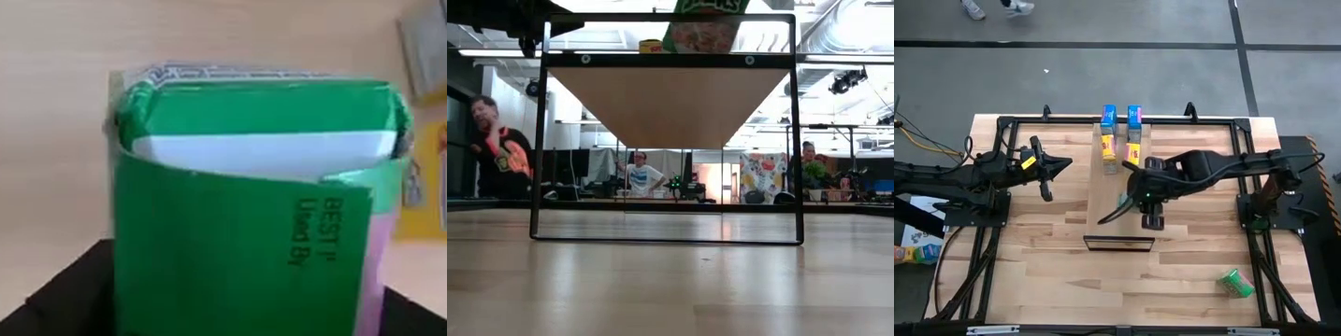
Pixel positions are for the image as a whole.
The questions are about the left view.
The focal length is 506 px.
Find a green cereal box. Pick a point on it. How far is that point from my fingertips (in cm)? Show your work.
Where the fingertips would meet: pixel (209, 261), depth ≈ 10.9 cm
Green cereal box: pixel (253, 269), depth ≈ 6.2 cm
Forward = object depth - fingertip depth = 6.2 - 10.9 = -4.7 cm
Right of the fingertips ≈ 0.1 cm
Down from the fingertips ≈ -0.7 cm
Straight-line distance = √(forward² + right² + down²) = √((-4.7)² + 0.1² + (-0.7)²) = 4.8 cm
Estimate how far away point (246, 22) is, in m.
0.227
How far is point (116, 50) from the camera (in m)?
0.220
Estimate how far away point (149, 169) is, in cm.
6.3
